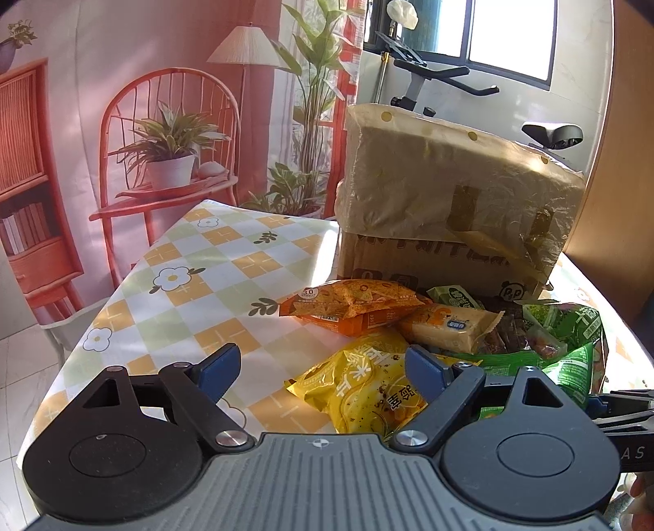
Of the spot at (546, 222) and the spot at (192, 422), the lower depth value goes to the spot at (192, 422).
Along the camera's viewing axis, the spot at (298, 201) is 110.7 cm out.
In the comparison between the spot at (408, 430) and the spot at (295, 169), the closer to the camera is the spot at (408, 430).
Relative to the camera, the spot at (328, 408) sits at a depth of 21.6 cm.
The depth of the spot at (251, 423) is 23.8 cm.
The spot at (295, 169) and the spot at (328, 408) sit about 94.6 cm from each other.
In the real scene, the spot at (192, 422) and the spot at (546, 222) are separated by 38.4 cm, point to point.
From the spot at (408, 430) to the spot at (298, 201) it is 109.4 cm.
